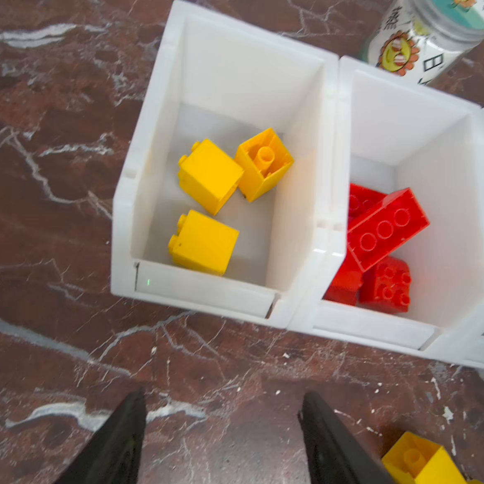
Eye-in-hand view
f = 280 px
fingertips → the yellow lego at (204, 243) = 11.2 cm
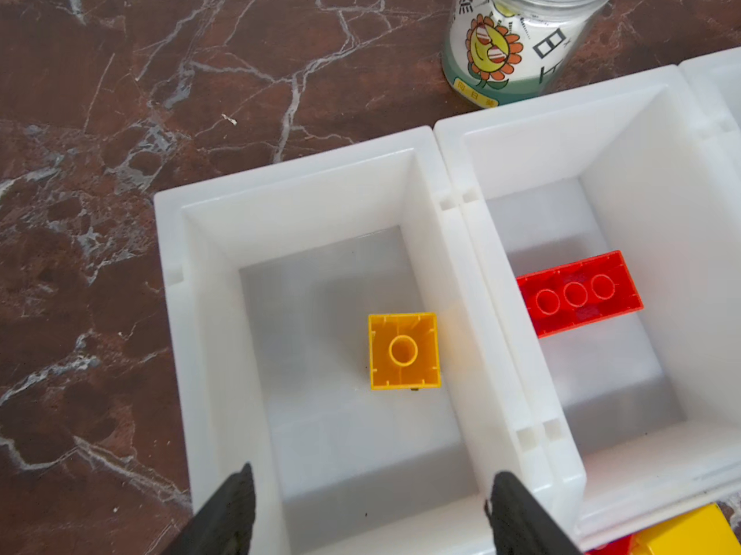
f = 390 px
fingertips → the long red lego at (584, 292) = 16.4 cm
